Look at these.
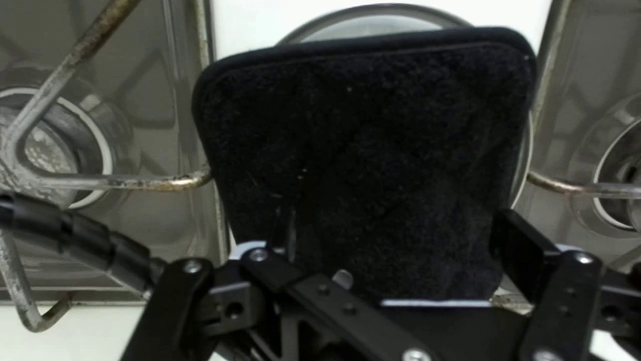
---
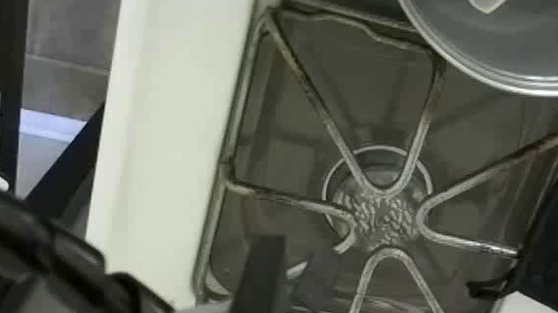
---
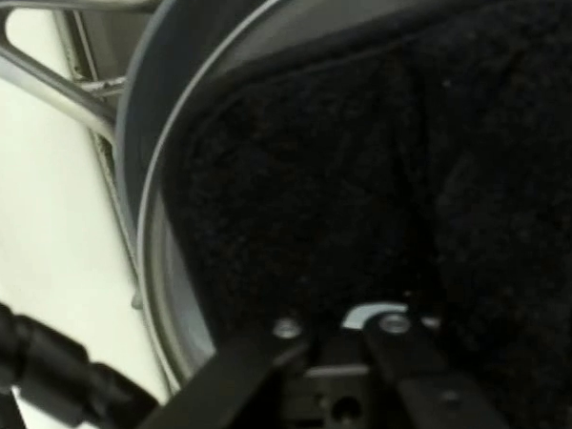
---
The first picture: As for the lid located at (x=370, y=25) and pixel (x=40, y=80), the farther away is pixel (x=40, y=80).
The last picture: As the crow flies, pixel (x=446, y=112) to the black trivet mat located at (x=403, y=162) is 1.3 cm.
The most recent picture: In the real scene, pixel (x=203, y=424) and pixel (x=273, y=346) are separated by 2.2 cm, point to point.
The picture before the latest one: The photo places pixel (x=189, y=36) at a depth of 43.2 cm.
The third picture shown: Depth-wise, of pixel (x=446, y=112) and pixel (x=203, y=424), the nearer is pixel (x=203, y=424).
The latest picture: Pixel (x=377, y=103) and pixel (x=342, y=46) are 1.2 cm apart.
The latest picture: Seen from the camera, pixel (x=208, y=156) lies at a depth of 13.9 cm.
